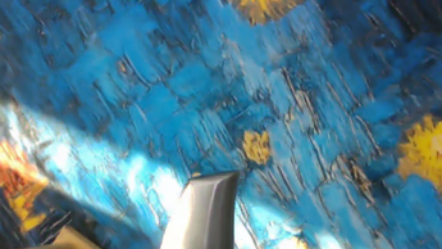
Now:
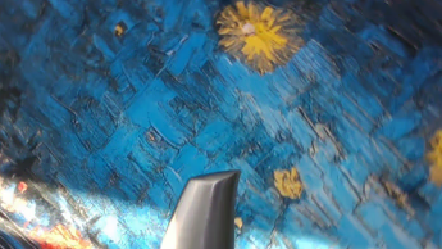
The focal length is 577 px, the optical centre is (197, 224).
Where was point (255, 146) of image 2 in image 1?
[230, 101]
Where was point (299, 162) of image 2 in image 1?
[272, 127]
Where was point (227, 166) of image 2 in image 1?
[197, 116]
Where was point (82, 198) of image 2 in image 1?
[35, 118]
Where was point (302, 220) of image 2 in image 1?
[263, 187]
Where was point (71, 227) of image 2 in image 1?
[17, 147]
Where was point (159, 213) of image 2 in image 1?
[116, 151]
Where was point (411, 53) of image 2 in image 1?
[408, 35]
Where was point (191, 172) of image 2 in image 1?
[158, 116]
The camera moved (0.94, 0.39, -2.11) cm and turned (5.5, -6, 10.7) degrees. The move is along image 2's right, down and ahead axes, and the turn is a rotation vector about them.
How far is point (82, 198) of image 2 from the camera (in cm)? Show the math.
Same point in image 1: (35, 118)
Lens distortion: small
With the camera's turn undone = (35, 118) rotated by (-5.5, 6, -10.7) degrees = (89, 201)
Disparity in x = 89 - 82 = 7 px, too small to triangulate
Estimated depth ≈ 48.2 cm
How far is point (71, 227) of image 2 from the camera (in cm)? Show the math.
Same point in image 1: (17, 147)
Lens distortion: small
With the camera's turn undone = (17, 147) rotated by (-5.5, 6, -10.7) degrees = (76, 232)
Disparity in x = 76 - 71 = 5 px, too small to triangulate
Estimated depth ≈ 48.5 cm
